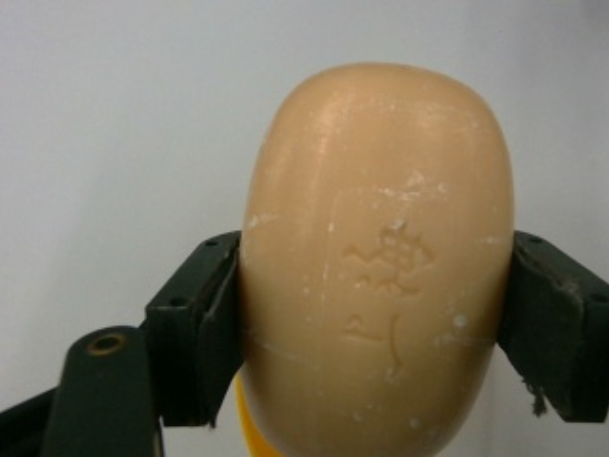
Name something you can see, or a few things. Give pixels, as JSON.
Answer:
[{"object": "orange dish", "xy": [248, 429]}]

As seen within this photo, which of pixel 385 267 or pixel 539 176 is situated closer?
pixel 385 267

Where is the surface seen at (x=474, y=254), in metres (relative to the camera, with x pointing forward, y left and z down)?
(0.076, -0.032, 0.005)

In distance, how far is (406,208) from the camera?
73 millimetres

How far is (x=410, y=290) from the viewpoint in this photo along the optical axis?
0.241 feet

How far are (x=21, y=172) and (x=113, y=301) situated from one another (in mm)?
102

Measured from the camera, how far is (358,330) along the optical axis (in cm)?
7.4

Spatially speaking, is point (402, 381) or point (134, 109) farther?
point (134, 109)

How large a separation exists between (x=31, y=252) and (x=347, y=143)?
8.47 inches

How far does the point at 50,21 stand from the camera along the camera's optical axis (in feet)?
0.94

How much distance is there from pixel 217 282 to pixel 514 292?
0.06 m

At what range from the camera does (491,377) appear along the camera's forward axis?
170 millimetres

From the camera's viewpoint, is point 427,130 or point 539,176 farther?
point 539,176

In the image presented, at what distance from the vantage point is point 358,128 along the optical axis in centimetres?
7.5

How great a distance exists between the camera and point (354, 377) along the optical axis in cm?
7.6

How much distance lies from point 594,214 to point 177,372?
202 mm

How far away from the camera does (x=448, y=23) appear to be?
0.792 ft

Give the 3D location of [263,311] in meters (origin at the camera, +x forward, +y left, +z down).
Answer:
(0.082, 0.008, 0.016)
